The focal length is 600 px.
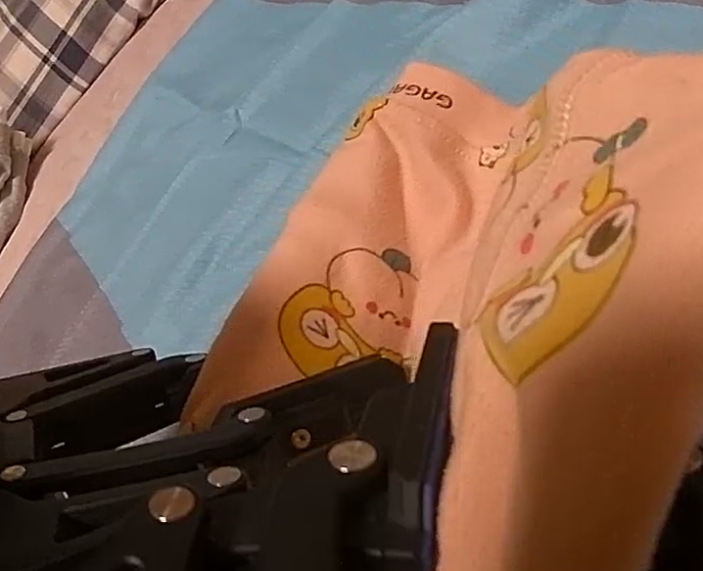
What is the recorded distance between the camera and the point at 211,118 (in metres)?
0.39

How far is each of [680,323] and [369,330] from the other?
0.367 ft

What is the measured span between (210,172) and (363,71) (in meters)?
0.11

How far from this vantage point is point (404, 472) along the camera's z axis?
0.08 meters

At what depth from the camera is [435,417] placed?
9.3 cm

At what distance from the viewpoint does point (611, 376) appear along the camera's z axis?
0.07 m

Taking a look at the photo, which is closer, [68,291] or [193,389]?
[193,389]

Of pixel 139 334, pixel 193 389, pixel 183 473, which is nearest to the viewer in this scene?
pixel 183 473

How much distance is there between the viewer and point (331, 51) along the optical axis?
346 millimetres

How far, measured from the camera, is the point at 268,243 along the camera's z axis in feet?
0.90

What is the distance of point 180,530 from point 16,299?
445 millimetres

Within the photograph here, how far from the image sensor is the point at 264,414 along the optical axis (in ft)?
0.46

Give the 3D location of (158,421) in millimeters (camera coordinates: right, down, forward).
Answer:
(-61, 42, 175)

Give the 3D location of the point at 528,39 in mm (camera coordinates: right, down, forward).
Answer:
(75, -108, 240)

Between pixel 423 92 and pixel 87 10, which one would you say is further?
pixel 87 10

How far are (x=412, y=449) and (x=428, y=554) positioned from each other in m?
0.02

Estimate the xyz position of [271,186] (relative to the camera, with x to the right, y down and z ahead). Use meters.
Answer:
(-0.041, -0.048, 0.297)

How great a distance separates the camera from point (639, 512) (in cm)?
6.5

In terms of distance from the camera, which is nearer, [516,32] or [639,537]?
[639,537]

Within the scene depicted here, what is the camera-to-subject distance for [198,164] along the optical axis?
14.22 inches

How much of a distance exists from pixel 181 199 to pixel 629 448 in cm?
32.2

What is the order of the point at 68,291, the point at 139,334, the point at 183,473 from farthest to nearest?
the point at 68,291 > the point at 139,334 > the point at 183,473

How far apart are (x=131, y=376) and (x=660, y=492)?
15.4 centimetres
